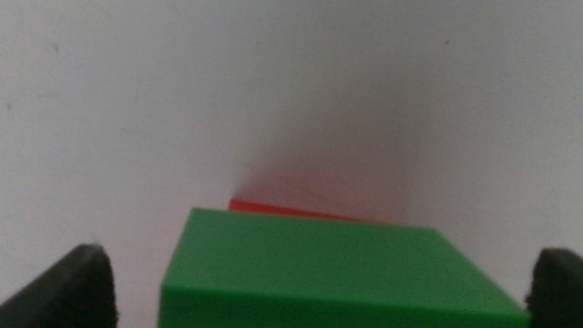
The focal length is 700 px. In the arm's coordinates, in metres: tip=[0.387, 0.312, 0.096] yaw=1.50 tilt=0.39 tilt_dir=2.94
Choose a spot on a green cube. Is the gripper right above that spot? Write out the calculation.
Green cube: at (338, 308)
Spot straight below the gripper: (314, 305)
Offset right in the image ≈ 0.001 m
Offset up in the image ≈ 0.005 m
Image right, in the arm's axes = (cos(yaw), sin(yaw)) = (cos(1.50), sin(1.50)) = (0.071, 0.997)
Image up, in the arm's axes = (-sin(yaw), cos(yaw)) = (-0.997, 0.071)
Move = offset right * image right + offset up * image up = 0.001 * (0.071, 0.997) + 0.005 * (-0.997, 0.071) = (-0.005, 0.001) m
Goal = tip + move = (0.387, 0.312) + (-0.005, 0.001) = (0.382, 0.313) m
Length of the move = sqrt((-0.005)^2 + 0.001^2) = 0.005 m
Lined up (within 0.02 m)? 0.005 < 0.02, so yes
